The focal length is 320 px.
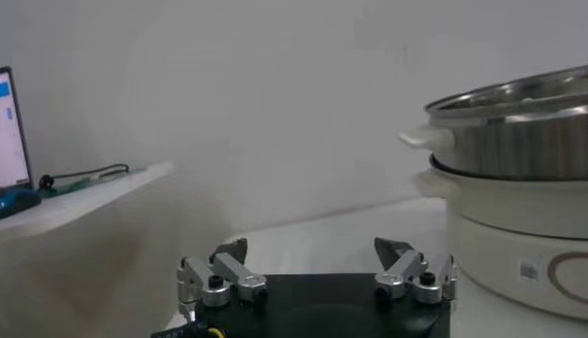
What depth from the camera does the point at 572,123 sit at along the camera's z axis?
0.826ft

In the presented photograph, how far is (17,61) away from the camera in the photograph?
2.420 ft

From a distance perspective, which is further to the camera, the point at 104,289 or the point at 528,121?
the point at 104,289

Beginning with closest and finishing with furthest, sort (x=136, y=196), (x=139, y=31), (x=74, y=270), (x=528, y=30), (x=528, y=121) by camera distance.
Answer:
(x=528, y=121) → (x=528, y=30) → (x=139, y=31) → (x=136, y=196) → (x=74, y=270)

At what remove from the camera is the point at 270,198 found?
752 mm

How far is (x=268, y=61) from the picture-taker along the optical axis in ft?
2.25

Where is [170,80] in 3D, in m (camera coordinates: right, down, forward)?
(-0.278, -0.199, 0.714)

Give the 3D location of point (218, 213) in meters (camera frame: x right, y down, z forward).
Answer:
(-0.182, 0.107, 0.772)

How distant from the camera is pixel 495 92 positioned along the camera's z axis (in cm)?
47.5

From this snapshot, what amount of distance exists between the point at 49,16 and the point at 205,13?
1.180 feet

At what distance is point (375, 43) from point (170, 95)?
463 millimetres

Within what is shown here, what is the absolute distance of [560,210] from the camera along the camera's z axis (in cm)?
27.6

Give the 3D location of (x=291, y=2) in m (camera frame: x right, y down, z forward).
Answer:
(-0.005, -0.344, 0.657)

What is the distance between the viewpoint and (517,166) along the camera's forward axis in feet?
0.95

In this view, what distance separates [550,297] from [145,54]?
2.628 feet

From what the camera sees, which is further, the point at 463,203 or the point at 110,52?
the point at 110,52

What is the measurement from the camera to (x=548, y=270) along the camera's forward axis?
29.4cm

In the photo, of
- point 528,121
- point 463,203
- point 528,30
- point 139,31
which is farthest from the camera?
point 139,31

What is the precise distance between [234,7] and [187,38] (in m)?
0.12

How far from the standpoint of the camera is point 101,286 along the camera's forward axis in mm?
846

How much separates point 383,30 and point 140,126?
582 millimetres

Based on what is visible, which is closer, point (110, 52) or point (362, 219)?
point (362, 219)

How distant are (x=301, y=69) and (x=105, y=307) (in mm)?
810
